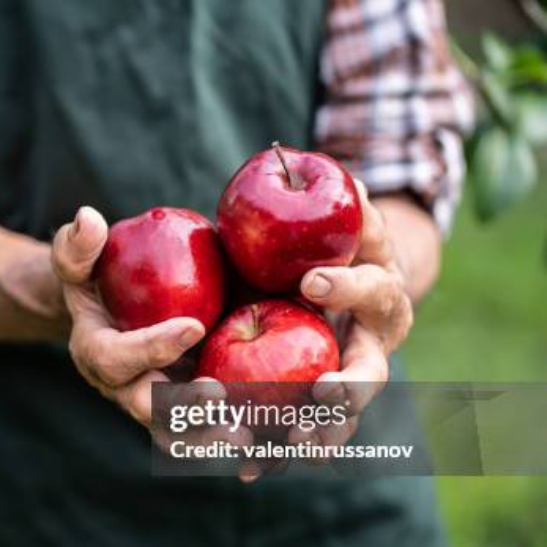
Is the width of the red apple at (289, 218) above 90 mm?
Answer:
no
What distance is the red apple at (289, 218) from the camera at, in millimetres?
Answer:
986
